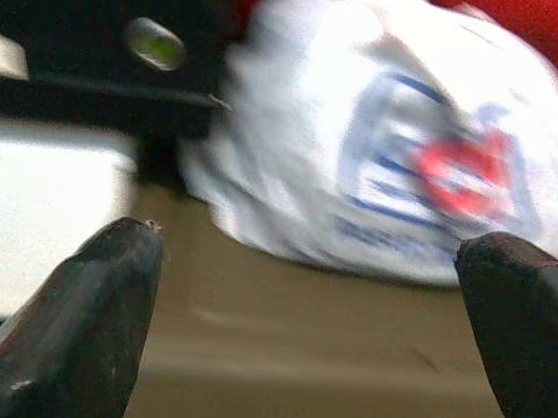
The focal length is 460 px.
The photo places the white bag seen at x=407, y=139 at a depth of 30 cm.
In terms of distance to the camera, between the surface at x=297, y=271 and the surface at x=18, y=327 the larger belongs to the surface at x=297, y=271.
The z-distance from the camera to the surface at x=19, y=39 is 29 cm.
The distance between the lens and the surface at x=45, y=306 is 6 cm.
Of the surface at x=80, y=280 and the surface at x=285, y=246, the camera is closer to the surface at x=80, y=280.
